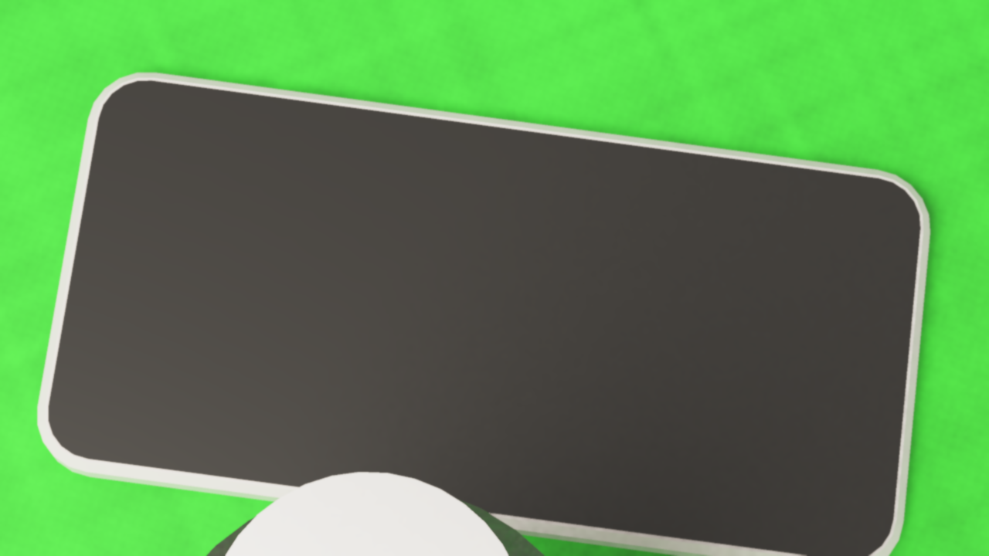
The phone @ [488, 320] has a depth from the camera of 48.4 cm.
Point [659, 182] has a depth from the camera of 49.1 cm.
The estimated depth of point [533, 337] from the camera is 48.3 cm.
